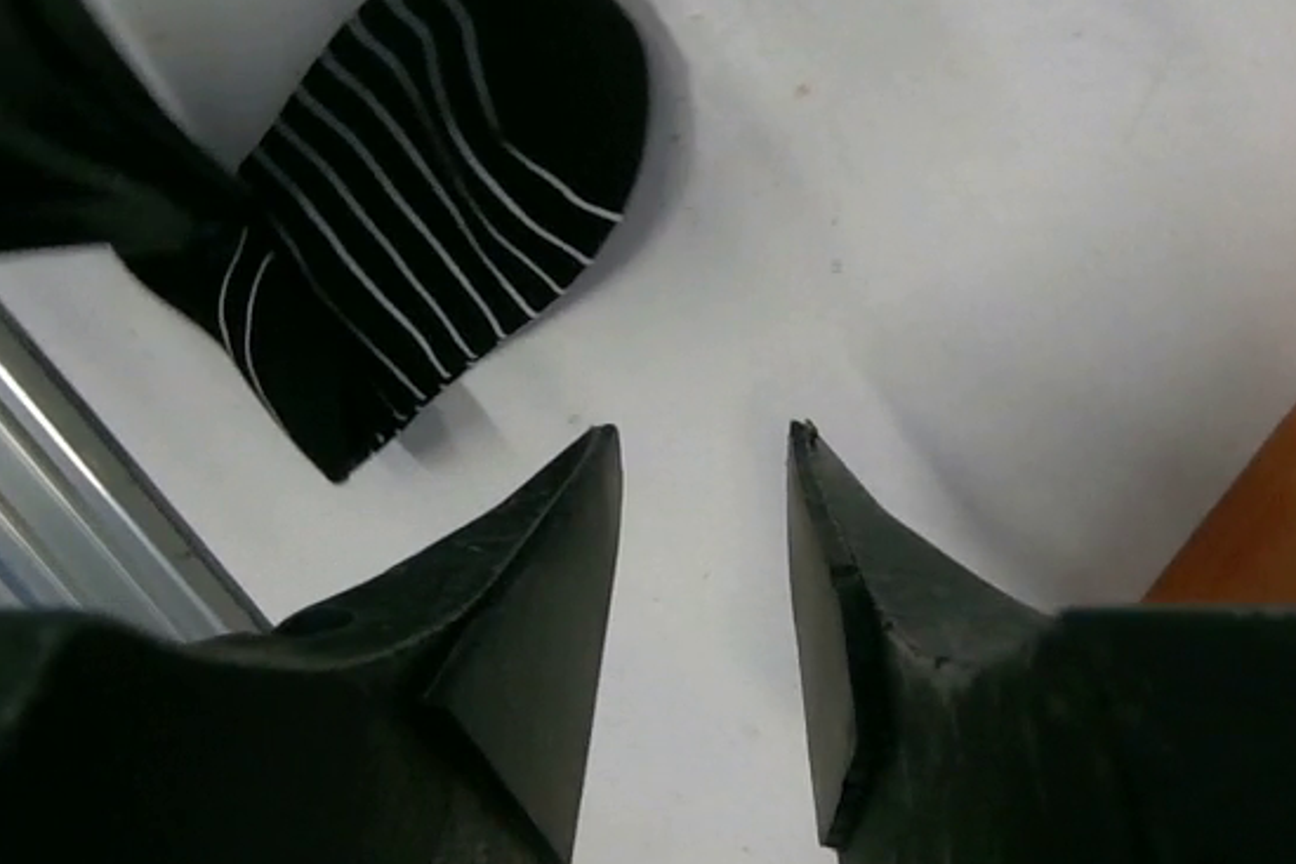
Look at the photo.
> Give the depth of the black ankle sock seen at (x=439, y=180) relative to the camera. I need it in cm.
21.9
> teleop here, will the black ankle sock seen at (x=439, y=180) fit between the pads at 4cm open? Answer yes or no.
No.
